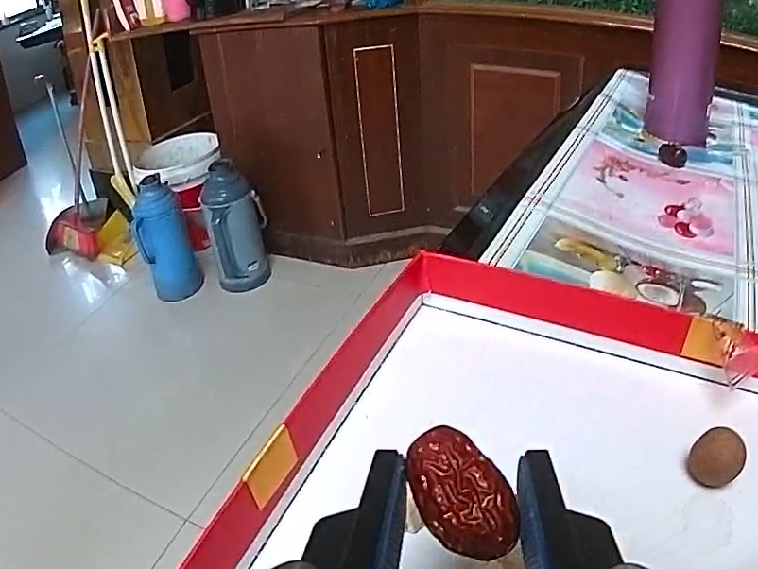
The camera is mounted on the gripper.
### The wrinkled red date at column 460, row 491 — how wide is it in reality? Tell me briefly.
Looks like 1.8cm.

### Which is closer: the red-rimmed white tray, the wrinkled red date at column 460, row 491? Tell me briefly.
The wrinkled red date, it seems.

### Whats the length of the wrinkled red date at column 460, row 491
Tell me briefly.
That's around 3.0cm.

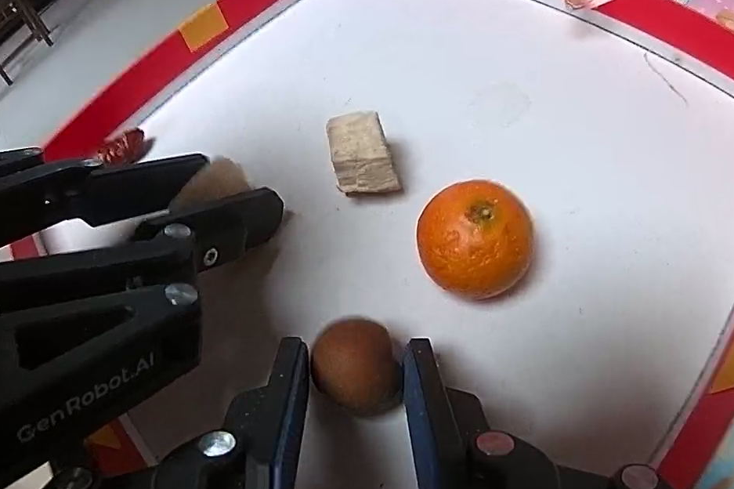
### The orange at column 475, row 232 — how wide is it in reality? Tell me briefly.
Looks like 3.1cm.

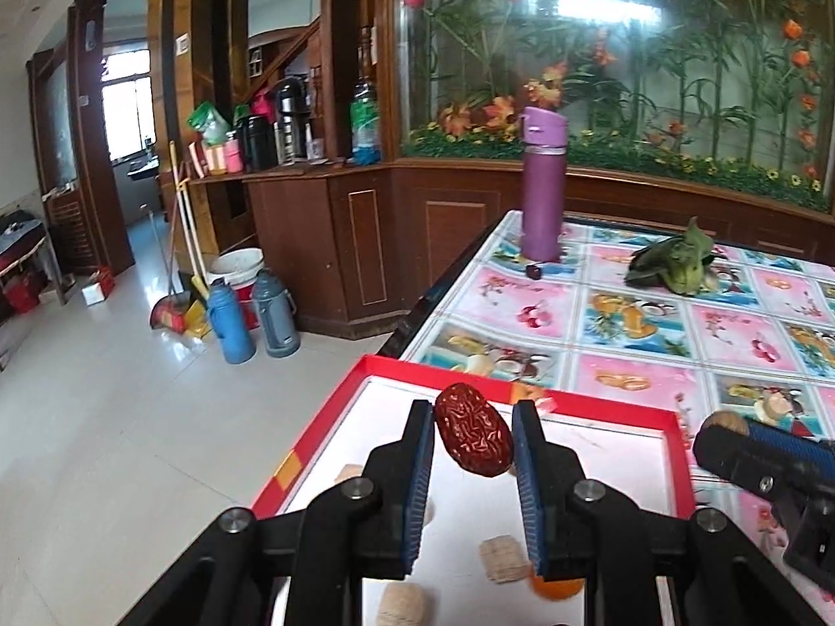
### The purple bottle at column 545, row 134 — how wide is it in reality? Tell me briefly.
Looks like 5.9cm.

